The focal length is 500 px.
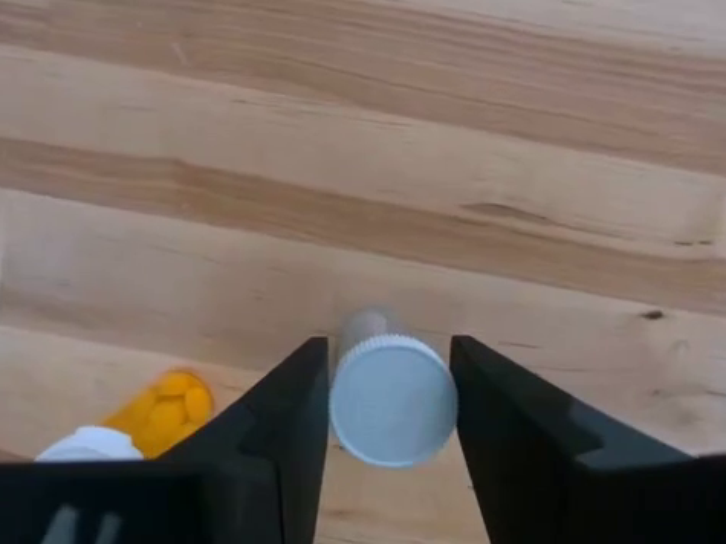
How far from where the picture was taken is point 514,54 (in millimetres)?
150

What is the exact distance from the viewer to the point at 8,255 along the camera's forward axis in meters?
0.15

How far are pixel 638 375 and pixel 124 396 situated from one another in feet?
0.54

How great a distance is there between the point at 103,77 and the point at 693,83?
0.587ft

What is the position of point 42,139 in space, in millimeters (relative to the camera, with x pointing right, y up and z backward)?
(-99, 41, -148)

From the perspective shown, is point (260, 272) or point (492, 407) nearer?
point (492, 407)

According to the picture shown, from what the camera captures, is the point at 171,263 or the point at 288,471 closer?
the point at 288,471

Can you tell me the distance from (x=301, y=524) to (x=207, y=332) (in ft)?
0.30

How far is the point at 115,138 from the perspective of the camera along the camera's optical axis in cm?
14.9

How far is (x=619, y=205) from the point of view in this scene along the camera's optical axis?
6.09 inches

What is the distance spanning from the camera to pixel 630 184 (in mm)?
154

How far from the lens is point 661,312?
15.8 centimetres

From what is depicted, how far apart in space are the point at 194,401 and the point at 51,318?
53 mm

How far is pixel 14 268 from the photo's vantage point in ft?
0.50

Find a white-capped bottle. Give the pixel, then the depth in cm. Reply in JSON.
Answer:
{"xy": [392, 401], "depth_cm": 9.8}

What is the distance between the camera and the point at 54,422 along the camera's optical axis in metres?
0.16

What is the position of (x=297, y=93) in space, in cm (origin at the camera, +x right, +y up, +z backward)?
(-2.0, 5.4, -14.9)
